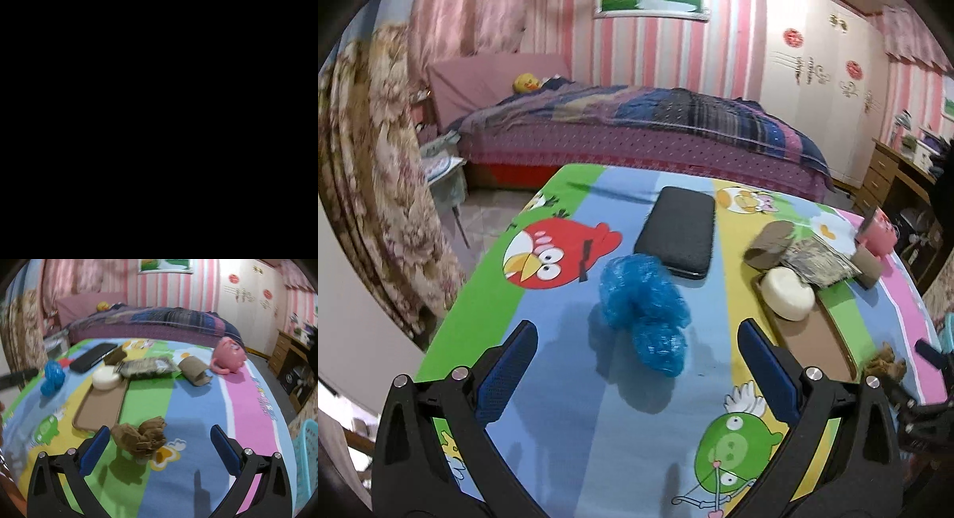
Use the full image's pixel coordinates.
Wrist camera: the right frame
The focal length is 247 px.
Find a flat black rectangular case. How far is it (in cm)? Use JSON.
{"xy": [680, 235], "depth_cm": 26.6}
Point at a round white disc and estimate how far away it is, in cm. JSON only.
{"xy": [788, 294], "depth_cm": 19.4}
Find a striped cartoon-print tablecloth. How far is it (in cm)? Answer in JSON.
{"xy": [596, 438], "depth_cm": 12.7}
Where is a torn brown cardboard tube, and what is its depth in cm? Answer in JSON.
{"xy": [771, 245], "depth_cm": 22.5}
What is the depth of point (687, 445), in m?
0.125
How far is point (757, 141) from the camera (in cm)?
86.7
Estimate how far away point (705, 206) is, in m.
0.314
